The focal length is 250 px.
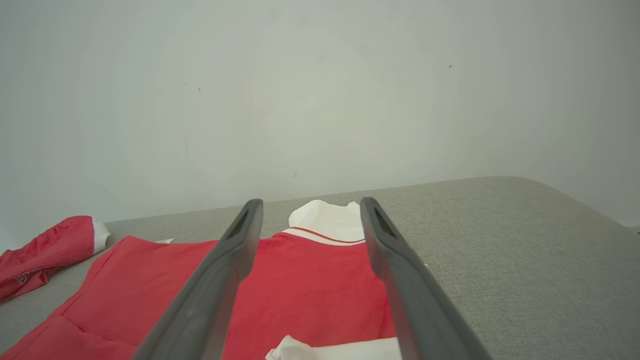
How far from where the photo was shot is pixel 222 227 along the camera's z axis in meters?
0.425

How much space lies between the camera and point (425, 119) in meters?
0.567

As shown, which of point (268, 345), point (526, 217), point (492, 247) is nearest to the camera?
point (268, 345)

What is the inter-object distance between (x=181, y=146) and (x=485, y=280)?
2.305 ft

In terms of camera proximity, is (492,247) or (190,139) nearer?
(492,247)

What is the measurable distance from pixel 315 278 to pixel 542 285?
222mm

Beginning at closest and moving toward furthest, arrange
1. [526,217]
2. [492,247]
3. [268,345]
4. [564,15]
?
1. [268,345]
2. [492,247]
3. [526,217]
4. [564,15]

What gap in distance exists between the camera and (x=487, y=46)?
1.639 ft

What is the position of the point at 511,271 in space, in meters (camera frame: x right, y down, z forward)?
(0.194, 0.075, 0.244)

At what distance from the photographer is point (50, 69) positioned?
0.592m

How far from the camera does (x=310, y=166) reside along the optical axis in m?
0.634

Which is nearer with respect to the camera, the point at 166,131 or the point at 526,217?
the point at 526,217

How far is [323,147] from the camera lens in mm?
613

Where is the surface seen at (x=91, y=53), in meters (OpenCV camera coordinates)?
(-0.564, -0.355, 0.570)

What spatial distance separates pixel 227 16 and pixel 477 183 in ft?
2.014

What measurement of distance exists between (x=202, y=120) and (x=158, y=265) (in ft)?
1.327

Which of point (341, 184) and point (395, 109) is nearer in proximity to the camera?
point (395, 109)

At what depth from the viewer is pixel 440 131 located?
57.4cm

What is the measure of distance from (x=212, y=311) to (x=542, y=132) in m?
0.752

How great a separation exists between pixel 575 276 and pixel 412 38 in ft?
1.644

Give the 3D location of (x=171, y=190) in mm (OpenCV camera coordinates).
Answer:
(-428, -23, 698)

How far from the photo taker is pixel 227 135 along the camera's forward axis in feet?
2.037

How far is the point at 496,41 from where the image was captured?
19.48 inches
